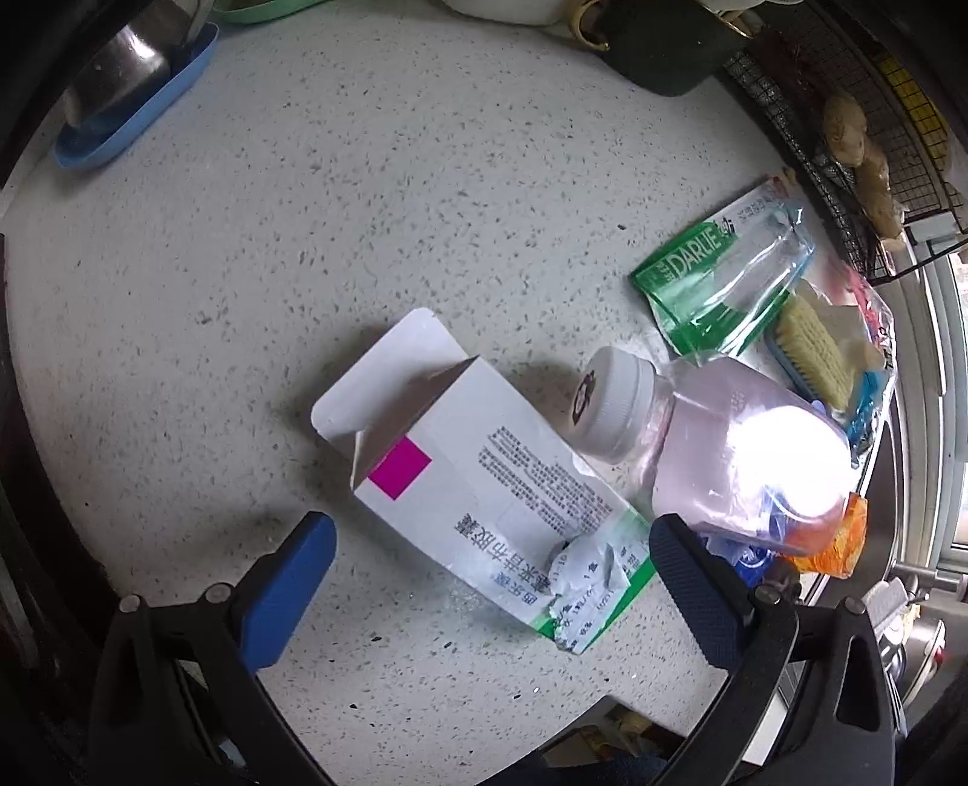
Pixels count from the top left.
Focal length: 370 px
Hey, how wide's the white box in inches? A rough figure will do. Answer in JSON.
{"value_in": 2}

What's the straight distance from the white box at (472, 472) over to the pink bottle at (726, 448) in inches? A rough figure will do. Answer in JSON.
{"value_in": 3}

